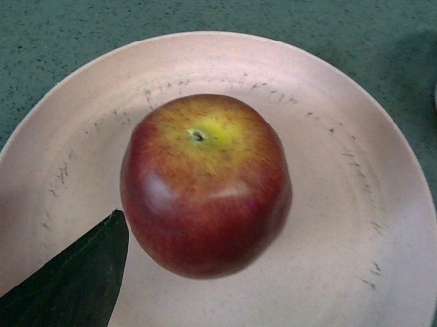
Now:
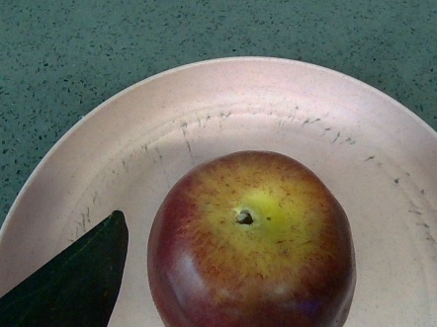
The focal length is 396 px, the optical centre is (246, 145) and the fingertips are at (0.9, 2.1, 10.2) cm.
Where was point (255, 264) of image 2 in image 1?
[204, 166]
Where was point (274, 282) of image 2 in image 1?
[219, 178]
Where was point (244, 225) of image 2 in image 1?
[196, 142]
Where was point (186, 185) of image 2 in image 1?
[148, 117]
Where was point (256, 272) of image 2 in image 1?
[205, 171]
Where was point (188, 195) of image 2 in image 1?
[150, 123]
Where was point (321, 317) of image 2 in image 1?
[260, 208]
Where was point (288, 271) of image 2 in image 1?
[230, 170]
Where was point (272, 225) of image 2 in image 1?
[218, 142]
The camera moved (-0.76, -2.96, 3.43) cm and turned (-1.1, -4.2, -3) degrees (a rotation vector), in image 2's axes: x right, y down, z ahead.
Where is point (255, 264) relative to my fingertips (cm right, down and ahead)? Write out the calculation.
In image 1: (204, 166)
Lens distortion: small
With the camera's turn undone = (204, 166) rotated by (1.1, 4.2, 3) degrees = (232, 157)
Parallax in y = 157 − 264 = -107 px
Pixels from centre = 157 − 145 = 12 px
Depth = (focal length × move down − pixels from centre × move ahead) ÷ parallax = (396 × (-2.96) − 12 × 3.43) ÷ (-107) = (-1172.16 − 41.16) ÷ (-107) = -1213.32 ÷ (-107) = 11.3 cm
Right of the camera = (x − centre x) × depth ÷ focal length = (255 − 246) × 11.3 ÷ 396 = 0.3 cm
Down from the camera = (y − centre y) × depth ÷ focal length = (264 − 145) × 11.3 ÷ 396 = 3.4 cm
From the fingertips = (right, down, depth) − fingertips = (0.3, 3.4, 11.3) − (0.9, 2.1, 10.2) = (-0.6, 1.3, 1.1) cm
Would closing now pinch that exact spot? maybe
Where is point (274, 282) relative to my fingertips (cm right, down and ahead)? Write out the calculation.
In image 1: (219, 178)
Lens distortion: small
With the camera's turn undone = (219, 178) rotated by (1.1, 4.2, 3) degrees = (247, 170)
Parallax in y = 170 − 282 = -112 px
Pixels from centre = 170 − 145 = 25 px
Depth = (focal length × move down − pixels from centre × move ahead) ÷ parallax = (396 × (-2.96) − 25 × 3.43) ÷ (-112) = (-1172.16 − 85.75) ÷ (-112) = -1257.91 ÷ (-112) = 11.2 cm
Right of the camera = (x − centre x) × depth ÷ focal length = (274 − 246) × 11.2 ÷ 396 = 0.8 cm
Down from the camera = (y − centre y) × depth ÷ focal length = (282 − 145) × 11.2 ÷ 396 = 3.9 cm
From the fingertips = (right, down, depth) − fingertips = (0.8, 3.9, 11.2) − (0.9, 2.1, 10.2) = (-0.1, 1.8, 1.0) cm
Would closing now pinch that exact spot? no
